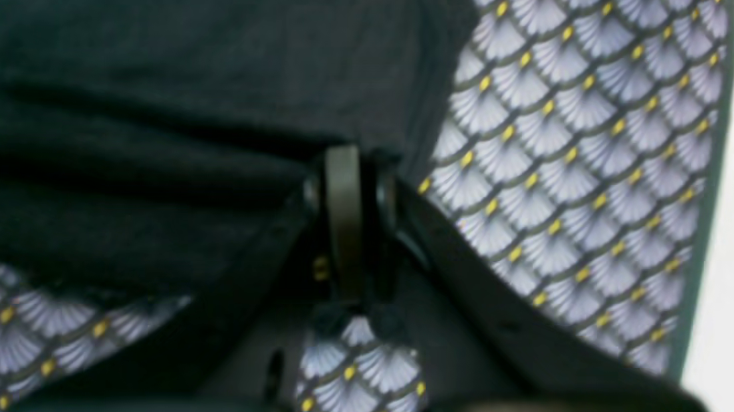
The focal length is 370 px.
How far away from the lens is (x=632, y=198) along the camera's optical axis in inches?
8.13

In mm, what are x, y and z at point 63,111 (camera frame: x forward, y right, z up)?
(142, -120, 38)

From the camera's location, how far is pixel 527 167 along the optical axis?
0.196 m

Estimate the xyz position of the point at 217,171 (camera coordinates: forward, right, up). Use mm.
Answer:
(151, -62, 14)

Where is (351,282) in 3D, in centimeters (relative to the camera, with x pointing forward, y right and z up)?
(10.1, -0.4, -2.1)

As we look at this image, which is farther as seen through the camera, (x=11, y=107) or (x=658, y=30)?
(x=658, y=30)

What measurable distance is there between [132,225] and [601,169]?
0.766ft

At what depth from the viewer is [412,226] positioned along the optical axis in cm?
8.4

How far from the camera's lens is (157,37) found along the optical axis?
15.0 cm

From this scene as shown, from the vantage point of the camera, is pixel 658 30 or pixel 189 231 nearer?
pixel 189 231

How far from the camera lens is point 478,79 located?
0.619 ft

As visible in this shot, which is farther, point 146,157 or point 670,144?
point 670,144

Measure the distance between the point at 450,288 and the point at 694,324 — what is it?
24.5 cm

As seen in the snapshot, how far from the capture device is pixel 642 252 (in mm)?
210

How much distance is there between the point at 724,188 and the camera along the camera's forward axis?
0.220 metres

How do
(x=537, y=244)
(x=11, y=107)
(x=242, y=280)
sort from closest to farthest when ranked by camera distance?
(x=242, y=280) < (x=11, y=107) < (x=537, y=244)

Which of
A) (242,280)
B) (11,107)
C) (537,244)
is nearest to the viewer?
(242,280)

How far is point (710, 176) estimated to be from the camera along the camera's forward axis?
21.6cm

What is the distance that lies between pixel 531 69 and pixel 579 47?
0.103 feet

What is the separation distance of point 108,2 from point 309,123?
0.308 ft

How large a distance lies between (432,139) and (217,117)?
0.329 ft

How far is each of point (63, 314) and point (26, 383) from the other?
34 mm

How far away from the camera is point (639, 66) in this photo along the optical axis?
20.3 centimetres
